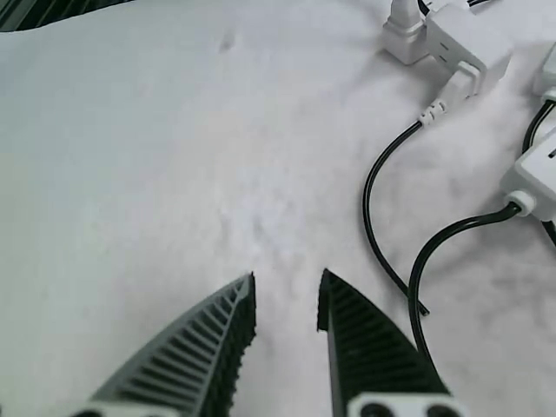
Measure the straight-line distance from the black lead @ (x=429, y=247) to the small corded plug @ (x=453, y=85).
10.1 centimeters
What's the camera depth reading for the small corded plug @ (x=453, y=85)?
21.8 centimeters
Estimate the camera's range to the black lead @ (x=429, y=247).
17.3 centimeters
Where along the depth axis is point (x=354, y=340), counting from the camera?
10.1 centimeters
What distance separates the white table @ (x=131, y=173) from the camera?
28.6 centimeters
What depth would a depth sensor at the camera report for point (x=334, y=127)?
25.4 centimeters
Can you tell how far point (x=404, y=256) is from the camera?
19.6 centimeters
